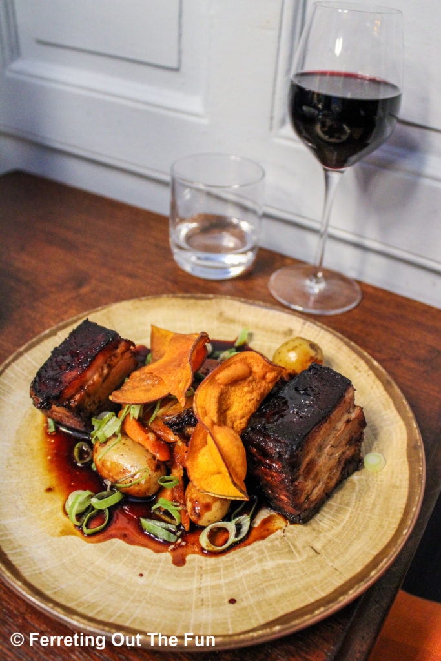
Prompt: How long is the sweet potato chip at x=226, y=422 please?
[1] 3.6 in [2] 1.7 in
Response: [1]

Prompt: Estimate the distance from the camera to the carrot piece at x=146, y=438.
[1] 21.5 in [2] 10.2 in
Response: [1]

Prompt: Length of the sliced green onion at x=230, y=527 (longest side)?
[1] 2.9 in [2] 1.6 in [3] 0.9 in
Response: [2]

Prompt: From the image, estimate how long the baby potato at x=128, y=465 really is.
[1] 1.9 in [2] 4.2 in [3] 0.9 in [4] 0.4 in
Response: [1]

